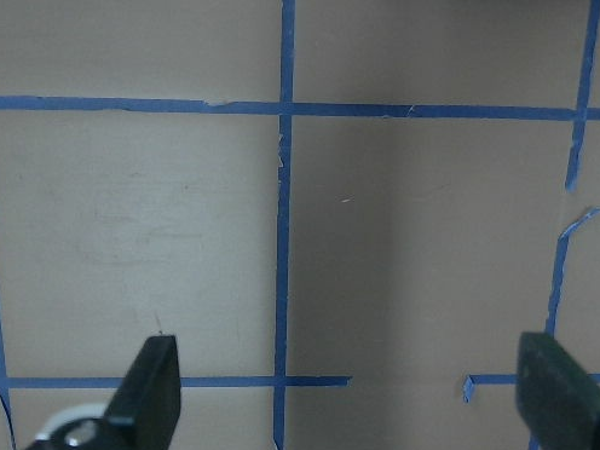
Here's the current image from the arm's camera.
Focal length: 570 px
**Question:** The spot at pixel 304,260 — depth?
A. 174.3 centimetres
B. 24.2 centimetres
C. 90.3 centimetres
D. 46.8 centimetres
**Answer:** D.

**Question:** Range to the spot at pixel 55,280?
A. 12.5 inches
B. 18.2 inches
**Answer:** B.

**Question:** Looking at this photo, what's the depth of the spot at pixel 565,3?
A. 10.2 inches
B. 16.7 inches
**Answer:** B.

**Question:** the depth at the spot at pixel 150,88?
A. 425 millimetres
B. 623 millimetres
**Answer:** A.

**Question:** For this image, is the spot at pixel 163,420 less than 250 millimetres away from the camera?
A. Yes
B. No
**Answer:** A.

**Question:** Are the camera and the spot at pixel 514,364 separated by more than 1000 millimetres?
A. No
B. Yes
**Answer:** A.

